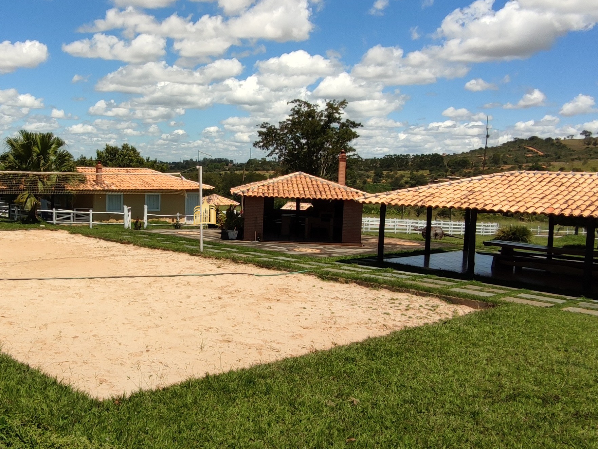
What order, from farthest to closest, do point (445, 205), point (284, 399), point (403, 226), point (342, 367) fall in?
point (403, 226), point (445, 205), point (342, 367), point (284, 399)

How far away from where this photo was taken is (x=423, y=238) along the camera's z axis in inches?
1246

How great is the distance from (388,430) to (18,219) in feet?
84.6

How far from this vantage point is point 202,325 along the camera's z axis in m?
9.36

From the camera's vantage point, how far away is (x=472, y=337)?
921 cm

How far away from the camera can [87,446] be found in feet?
13.7

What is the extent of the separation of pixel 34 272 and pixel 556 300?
1096 cm

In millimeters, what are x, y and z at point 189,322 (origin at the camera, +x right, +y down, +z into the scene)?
(-1706, 1489, 9524)

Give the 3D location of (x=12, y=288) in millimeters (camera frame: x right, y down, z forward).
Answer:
(-5468, 1219, 11389)

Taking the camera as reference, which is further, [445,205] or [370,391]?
[445,205]

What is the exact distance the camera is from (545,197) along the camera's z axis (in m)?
16.1

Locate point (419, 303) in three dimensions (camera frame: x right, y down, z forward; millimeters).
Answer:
(2166, 1469, 12310)

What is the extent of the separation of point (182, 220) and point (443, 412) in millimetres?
30198

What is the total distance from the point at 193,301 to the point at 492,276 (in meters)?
8.25

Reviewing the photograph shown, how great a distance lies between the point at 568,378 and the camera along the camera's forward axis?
729 cm

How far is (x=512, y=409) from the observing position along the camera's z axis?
615 cm

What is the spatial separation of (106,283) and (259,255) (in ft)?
22.1

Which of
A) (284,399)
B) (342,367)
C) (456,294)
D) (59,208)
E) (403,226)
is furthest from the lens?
(403,226)

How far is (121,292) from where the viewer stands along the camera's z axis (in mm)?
11681

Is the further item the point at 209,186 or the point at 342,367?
the point at 209,186

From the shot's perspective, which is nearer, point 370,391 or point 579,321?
point 370,391

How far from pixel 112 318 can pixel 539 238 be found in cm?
3076

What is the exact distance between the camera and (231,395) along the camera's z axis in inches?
238
